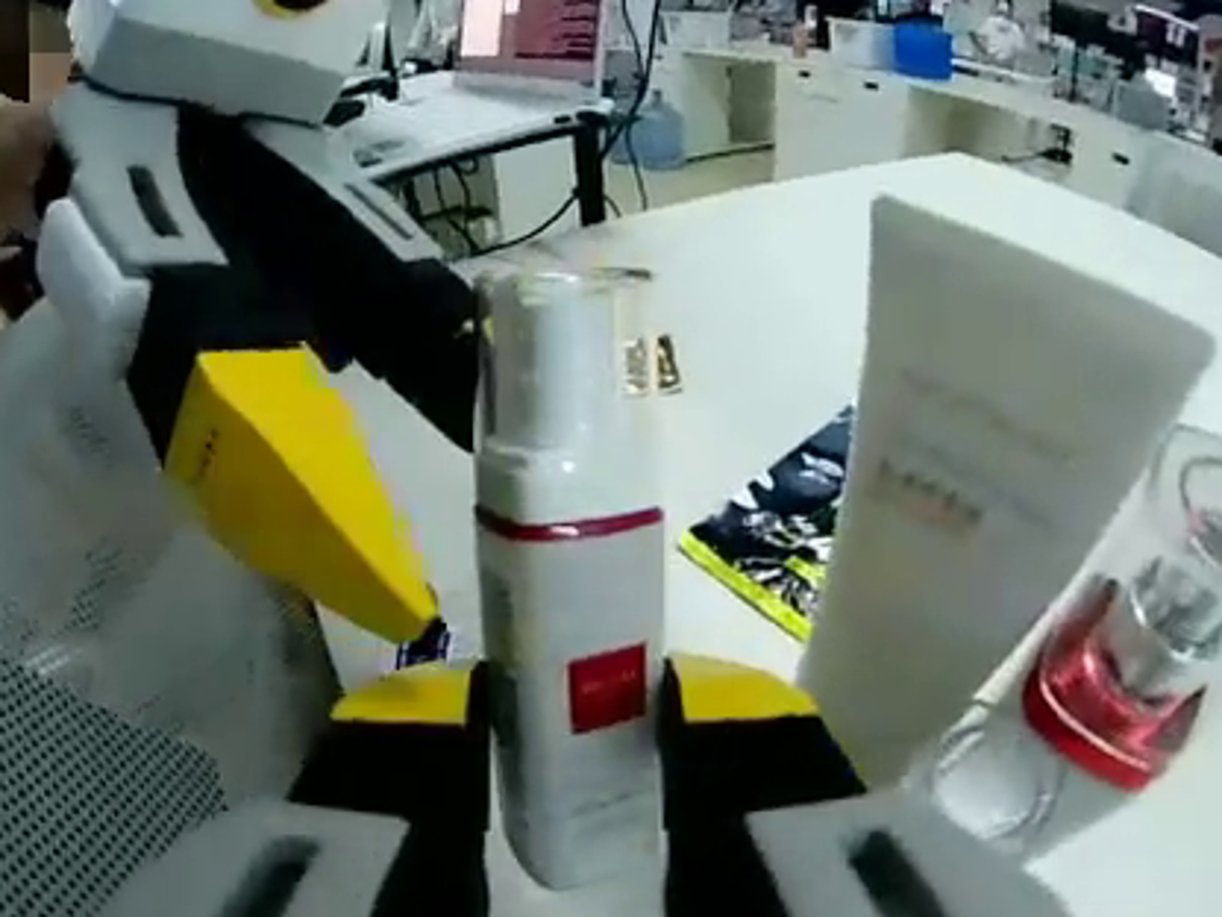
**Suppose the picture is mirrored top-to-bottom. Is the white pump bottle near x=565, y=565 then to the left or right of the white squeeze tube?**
left

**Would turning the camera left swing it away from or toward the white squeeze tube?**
away from

